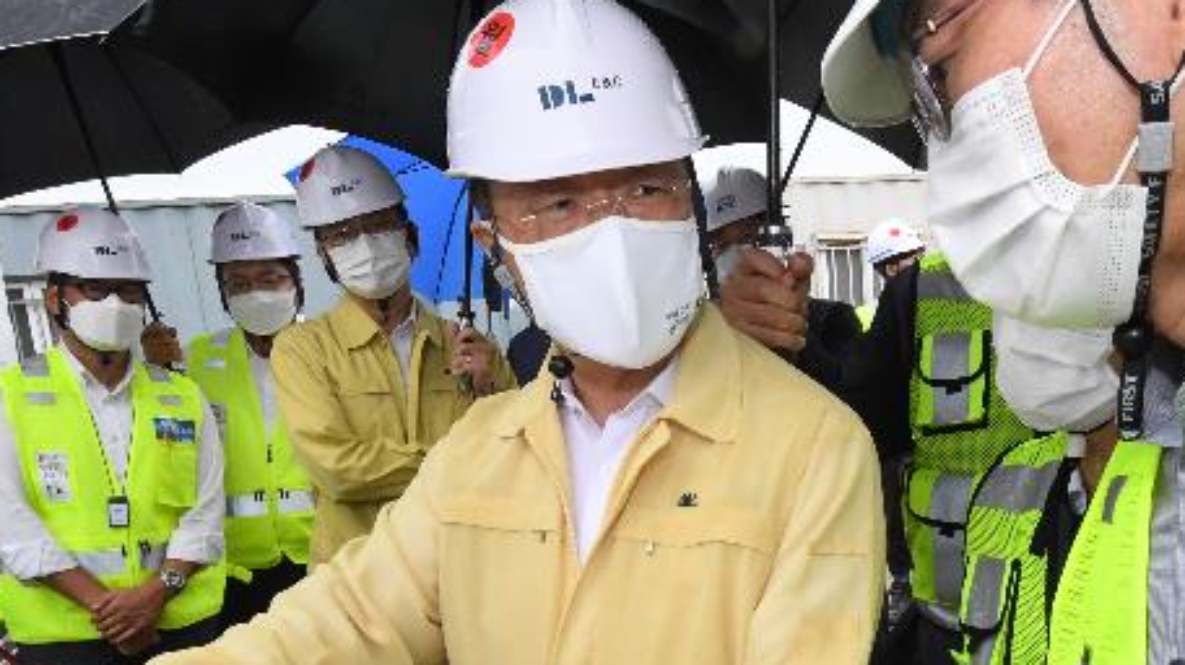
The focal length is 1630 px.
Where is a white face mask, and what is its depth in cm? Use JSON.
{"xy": [1032, 206], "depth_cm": 94.1}
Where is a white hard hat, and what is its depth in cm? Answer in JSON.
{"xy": [565, 92], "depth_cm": 144.3}
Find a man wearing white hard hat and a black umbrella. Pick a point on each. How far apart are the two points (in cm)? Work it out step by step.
Man wearing white hard hat: pixel (614, 593), depth ~ 137.9 cm
Black umbrella: pixel (398, 9), depth ~ 287.6 cm
Gap across the image ~ 111.3 cm
Depth gap = 287.6 - 137.9 = 149.7 cm
Total distance = sqrt(gap across the image**2 + depth gap**2) = sqrt(111.3**2 + 149.7**2) = 186.5 cm
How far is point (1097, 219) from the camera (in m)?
0.918
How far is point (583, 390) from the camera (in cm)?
149.4
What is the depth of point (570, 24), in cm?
148.5
